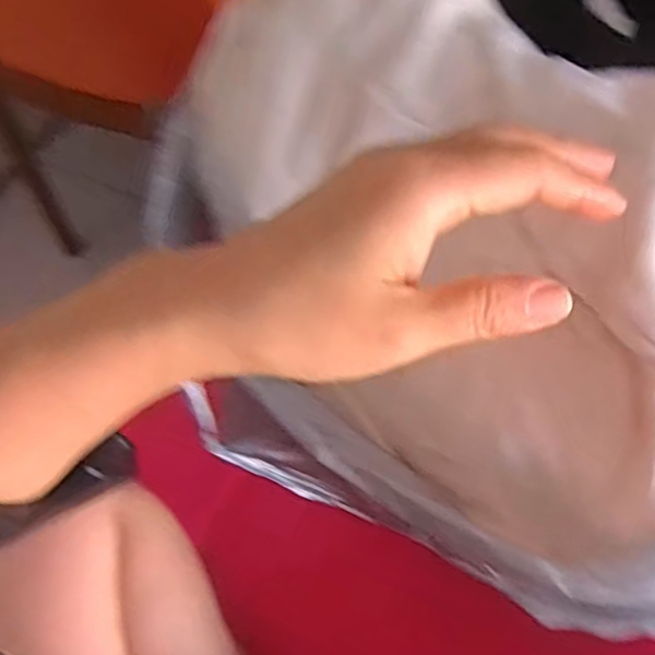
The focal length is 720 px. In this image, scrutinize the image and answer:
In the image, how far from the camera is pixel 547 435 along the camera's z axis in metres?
0.322

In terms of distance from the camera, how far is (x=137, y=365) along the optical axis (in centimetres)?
22.8

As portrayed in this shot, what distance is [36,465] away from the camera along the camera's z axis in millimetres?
256

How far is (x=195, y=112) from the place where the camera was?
1.440ft

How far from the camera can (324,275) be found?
21.5 cm

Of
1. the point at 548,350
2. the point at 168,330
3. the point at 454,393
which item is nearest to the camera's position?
the point at 168,330

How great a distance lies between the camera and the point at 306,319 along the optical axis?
0.219 metres

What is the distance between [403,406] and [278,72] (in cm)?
18.7

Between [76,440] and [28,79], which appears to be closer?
[76,440]

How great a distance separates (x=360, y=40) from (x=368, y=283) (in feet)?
0.710

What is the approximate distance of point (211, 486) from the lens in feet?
1.983

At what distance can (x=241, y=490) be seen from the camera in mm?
608

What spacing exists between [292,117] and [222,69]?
6.1cm

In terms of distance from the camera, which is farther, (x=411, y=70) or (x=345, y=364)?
(x=411, y=70)

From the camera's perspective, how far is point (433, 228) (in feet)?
0.723

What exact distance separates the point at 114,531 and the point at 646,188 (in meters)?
0.389

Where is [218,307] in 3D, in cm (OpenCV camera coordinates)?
(-3.1, -0.5, 21.7)

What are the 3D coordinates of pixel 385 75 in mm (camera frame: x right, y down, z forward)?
(31, -125, 379)

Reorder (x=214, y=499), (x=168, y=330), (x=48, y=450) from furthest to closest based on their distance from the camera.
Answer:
(x=214, y=499) → (x=48, y=450) → (x=168, y=330)

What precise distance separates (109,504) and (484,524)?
0.269 m

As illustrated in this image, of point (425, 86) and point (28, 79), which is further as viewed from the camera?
point (28, 79)

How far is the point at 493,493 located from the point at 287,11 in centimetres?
27.7

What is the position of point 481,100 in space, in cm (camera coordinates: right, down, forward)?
(7.8, -11.1, 36.7)
